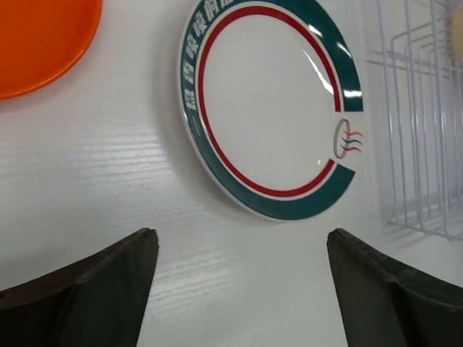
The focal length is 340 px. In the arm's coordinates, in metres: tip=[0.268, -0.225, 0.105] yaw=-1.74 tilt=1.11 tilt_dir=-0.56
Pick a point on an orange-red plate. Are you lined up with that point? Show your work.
Orange-red plate: at (36, 32)
Spot straight below the gripper: (161, 234)
Gap right in the image ≈ -0.078 m
Gap up in the image ≈ 0.110 m
Image right, in the arm's axes = (cos(yaw), sin(yaw)) = (cos(-1.74), sin(-1.74)) = (-0.168, -0.986)
Image up, in the arm's axes = (-sin(yaw), cos(yaw)) = (0.986, -0.168)
Move = gap right × image right + gap up × image up = -0.078 × (-0.168, -0.986) + 0.110 × (0.986, -0.168) = (0.122, 0.058) m
Target = tip + move = (0.268, -0.225) + (0.122, 0.058) = (0.390, -0.167) m
Distance to move = √(0.122² + 0.058²) = 0.135 m
Lined up (within 0.02 m)? 0.135 ≥ 0.02, so no
